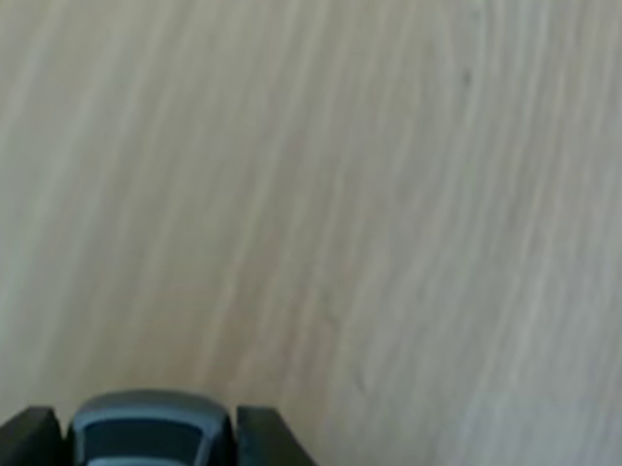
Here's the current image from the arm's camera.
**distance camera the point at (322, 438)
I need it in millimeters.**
141

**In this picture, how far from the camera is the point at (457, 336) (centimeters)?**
14.7

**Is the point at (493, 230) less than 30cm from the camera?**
yes

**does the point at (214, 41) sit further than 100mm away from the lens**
yes

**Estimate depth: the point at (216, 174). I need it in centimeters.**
14.9

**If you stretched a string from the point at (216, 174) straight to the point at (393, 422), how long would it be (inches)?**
2.3

